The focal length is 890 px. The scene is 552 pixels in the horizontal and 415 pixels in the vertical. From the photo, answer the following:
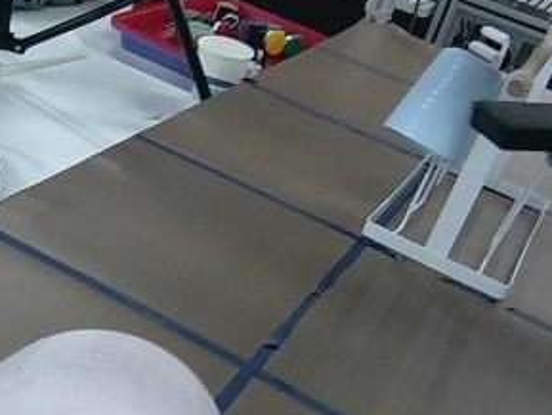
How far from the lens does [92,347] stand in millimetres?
173

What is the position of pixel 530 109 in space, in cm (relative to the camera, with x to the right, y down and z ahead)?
(7.5, -2.9, 27.3)

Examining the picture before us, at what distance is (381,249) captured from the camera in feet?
2.566

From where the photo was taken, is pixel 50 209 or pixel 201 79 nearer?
pixel 50 209

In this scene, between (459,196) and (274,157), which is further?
(274,157)

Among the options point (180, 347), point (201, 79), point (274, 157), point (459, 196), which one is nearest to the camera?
point (180, 347)

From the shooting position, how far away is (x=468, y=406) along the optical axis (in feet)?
2.027

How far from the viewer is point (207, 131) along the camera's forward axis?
899 millimetres

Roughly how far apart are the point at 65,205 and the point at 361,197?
30.1 cm

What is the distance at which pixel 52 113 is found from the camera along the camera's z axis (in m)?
1.007

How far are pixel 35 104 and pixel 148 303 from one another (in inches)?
19.25

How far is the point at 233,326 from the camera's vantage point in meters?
0.616

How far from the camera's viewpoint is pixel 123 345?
17.9 cm

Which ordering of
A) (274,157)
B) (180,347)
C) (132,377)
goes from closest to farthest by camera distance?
(132,377), (180,347), (274,157)

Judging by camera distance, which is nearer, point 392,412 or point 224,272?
point 392,412

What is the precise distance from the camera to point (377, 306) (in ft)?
2.286

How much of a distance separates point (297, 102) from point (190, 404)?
893 mm

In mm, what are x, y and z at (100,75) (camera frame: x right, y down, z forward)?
(-229, -172, 1147)

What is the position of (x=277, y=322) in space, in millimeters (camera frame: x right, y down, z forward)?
(1, 82, 637)

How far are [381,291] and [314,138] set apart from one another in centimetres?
28.0

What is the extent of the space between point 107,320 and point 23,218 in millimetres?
128

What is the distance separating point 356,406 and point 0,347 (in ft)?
0.756

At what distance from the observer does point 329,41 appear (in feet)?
4.209
